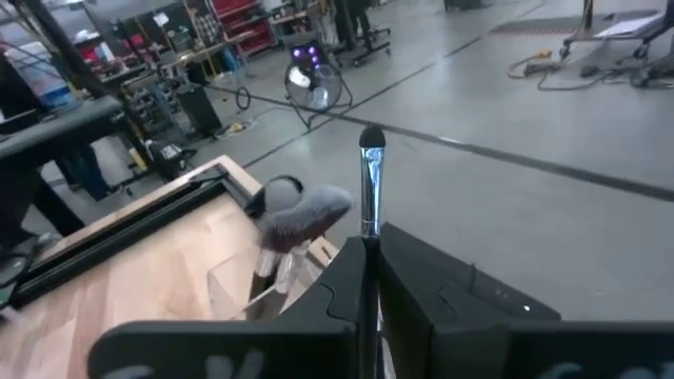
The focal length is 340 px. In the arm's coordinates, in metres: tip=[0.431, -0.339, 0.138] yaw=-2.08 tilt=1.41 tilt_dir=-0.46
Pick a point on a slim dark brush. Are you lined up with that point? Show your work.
Slim dark brush: pixel (371, 190)
Where the gripper would land if it went straight down: (371, 249)
Offset right in the picture ≈ 0.004 m
Offset up in the picture ≈ 0.000 m
Picture right, in the arm's axes = (cos(yaw), sin(yaw)) = (cos(-2.08), sin(-2.08)) = (-0.487, -0.873)
Picture up, in the arm's axes = (-sin(yaw), cos(yaw)) = (0.873, -0.487)
Move = offset right * picture right + offset up * picture up = 0.004 * (-0.487, -0.873) + 0.000 * (0.873, -0.487) = (-0.002, -0.003) m
Target = tip + move = (0.431, -0.339) + (-0.002, -0.003) = (0.429, -0.342) m
Length of the move = sqrt((-0.002)^2 + (-0.003)^2) = 0.004 m
Lined up (within 0.02 m)? 0.004 < 0.02, so yes
